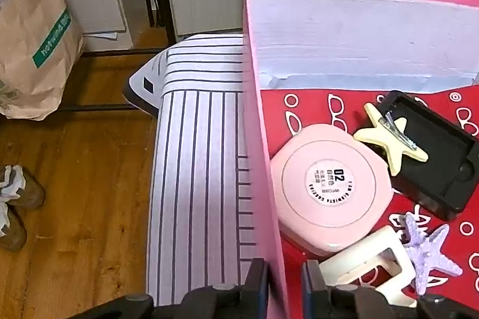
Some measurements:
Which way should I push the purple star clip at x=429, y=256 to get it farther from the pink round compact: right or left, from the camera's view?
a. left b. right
b
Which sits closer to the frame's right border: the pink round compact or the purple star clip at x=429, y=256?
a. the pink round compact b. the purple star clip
b
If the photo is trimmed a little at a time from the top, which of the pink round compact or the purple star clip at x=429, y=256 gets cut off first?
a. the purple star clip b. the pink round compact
b
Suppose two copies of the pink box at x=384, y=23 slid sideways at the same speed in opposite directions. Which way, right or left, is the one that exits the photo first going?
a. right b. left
a
